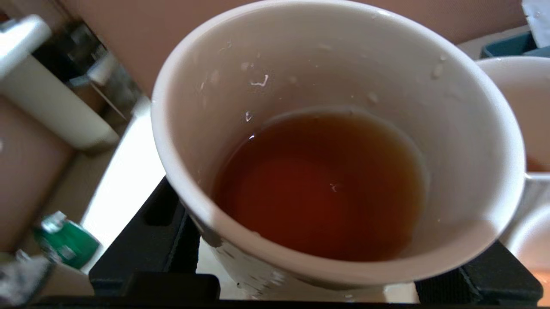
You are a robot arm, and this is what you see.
What depth would a depth sensor at the camera report for the spot at (x=496, y=131) (m)?
0.071 m

Is the cup at (x=339, y=141) more distant from the camera than 0.082 m?
yes

Measure how far the spot at (x=139, y=286) and the cup at (x=339, y=141) are from each other. Report lengths in m.
0.093 m

whats closer to the camera the spot at (x=139, y=286) or the spot at (x=534, y=84)
the spot at (x=139, y=286)

I'd like to know the distance between the spot at (x=534, y=84) and the spot at (x=135, y=37). Report lengths in m.
0.377 m

